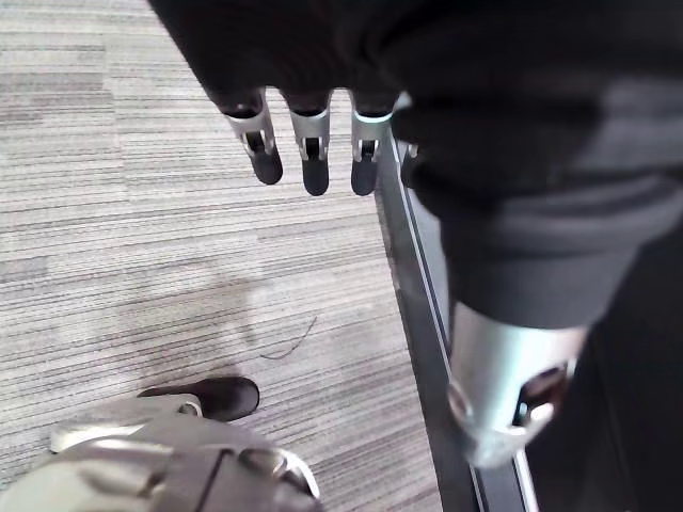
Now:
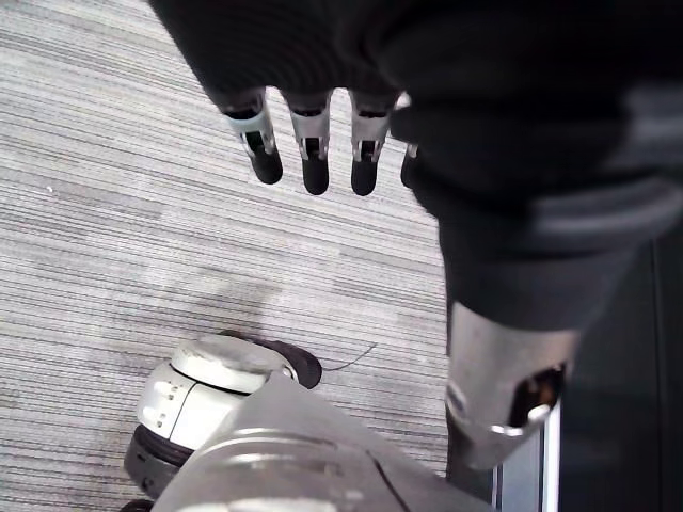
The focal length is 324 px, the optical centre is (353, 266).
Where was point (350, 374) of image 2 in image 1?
[308, 346]
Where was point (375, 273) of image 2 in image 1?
[299, 245]
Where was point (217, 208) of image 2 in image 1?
[108, 239]
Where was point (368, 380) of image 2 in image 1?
[326, 344]
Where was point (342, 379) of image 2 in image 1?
[302, 353]
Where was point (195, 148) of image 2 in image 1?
[55, 183]
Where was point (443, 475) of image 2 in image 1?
[416, 394]
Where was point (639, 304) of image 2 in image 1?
hidden
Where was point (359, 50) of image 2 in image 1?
on the gripper
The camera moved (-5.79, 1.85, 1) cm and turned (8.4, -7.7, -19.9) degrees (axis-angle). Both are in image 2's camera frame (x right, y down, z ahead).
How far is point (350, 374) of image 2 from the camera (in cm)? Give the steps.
Same point in image 1: (308, 346)
Lens distortion: small
Without the rotation = (308, 346) rotated by (-8.4, 7.7, 19.9) degrees = (317, 383)
Disparity in x = 317 - 350 = -33 px
Pixels from centre = 317 - 353 = -36 px
Depth = (focal length * move right - pixels from centre * move ahead) / disparity = (324 * (-5.79) - (-36) * 1) / (-33) = (-1875.96 - (-36)) / (-33) = -1839.96 / (-33) = 55.8 cm
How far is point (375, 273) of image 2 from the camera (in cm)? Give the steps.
Same point in image 1: (299, 245)
Lens distortion: small
Without the rotation = (299, 245) rotated by (-8.4, 7.7, 19.9) degrees = (344, 282)
Disparity in x = 344 - 375 = -31 px
Pixels from centre = 344 - 353 = -9 px
Depth = (focal length * move right - pixels from centre * move ahead) / disparity = (324 * (-5.79) - (-9) * 1) / (-31) = (-1875.96 - (-9)) / (-31) = -1866.96 / (-31) = 60.2 cm
